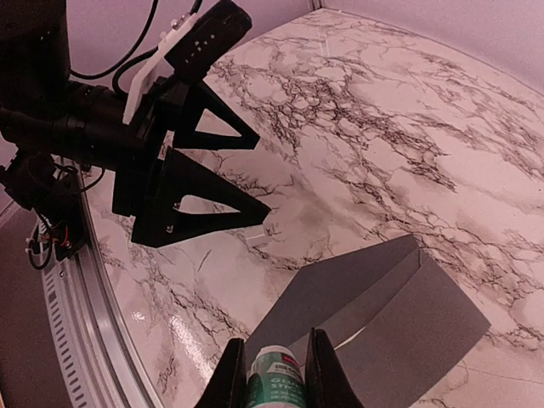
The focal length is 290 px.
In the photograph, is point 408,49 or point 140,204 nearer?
point 140,204

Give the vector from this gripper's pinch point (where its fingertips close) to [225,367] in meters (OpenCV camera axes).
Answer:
(-0.012, -0.006, -0.022)

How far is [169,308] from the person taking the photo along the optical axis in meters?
0.29

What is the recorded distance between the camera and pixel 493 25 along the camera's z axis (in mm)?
356

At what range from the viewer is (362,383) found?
0.669ft

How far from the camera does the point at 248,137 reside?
0.26m

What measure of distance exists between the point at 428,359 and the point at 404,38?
1.873ft

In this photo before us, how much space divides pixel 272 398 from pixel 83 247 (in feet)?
1.37

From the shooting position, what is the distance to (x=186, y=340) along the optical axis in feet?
0.87

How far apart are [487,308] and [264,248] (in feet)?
0.78

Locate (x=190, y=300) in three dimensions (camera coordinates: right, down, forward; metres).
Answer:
(-0.078, 0.103, 0.291)

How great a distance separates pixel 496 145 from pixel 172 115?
15.27 inches

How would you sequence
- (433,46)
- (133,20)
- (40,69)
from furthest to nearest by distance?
1. (133,20)
2. (433,46)
3. (40,69)

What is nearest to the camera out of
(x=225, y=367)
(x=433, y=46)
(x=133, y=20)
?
(x=225, y=367)

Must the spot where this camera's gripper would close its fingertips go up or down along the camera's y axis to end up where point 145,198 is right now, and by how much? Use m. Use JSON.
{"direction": "up", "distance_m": 0.054}

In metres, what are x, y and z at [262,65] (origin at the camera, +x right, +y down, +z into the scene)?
(-0.005, -0.264, 0.528)

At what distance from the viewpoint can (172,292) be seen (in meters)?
0.30

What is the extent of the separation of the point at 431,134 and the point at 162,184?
33.7cm

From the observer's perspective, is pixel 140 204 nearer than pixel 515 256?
Yes

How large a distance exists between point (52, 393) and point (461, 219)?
0.54 meters

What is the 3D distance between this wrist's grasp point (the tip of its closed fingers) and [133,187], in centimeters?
12.9

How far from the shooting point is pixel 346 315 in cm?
24.3

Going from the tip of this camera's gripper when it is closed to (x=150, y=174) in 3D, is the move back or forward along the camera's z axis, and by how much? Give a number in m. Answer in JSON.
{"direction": "forward", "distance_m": 0.077}

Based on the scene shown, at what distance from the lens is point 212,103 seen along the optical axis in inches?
8.97

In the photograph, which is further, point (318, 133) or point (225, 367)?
point (318, 133)

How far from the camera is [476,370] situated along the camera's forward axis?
18.0cm

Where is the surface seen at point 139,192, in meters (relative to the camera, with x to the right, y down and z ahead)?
(-0.078, -0.006, 0.172)
